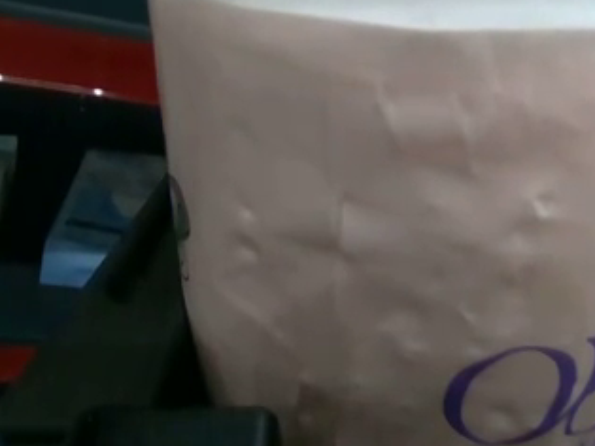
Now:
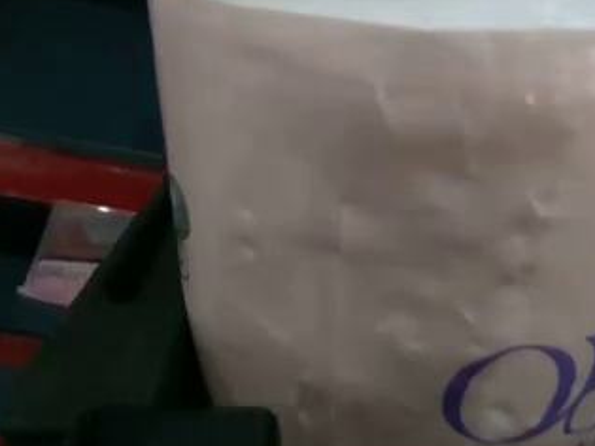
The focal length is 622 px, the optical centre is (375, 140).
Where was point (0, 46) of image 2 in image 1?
out of view
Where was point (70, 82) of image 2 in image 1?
out of view
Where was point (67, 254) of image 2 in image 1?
out of view
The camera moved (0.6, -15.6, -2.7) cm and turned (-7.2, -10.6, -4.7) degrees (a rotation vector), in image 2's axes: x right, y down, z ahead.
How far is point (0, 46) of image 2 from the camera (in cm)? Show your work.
In image 1: out of view, so can't triangulate
Depth ≈ 41.7 cm
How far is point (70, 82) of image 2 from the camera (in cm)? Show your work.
In image 1: out of view, so can't triangulate
Depth ≈ 41.1 cm
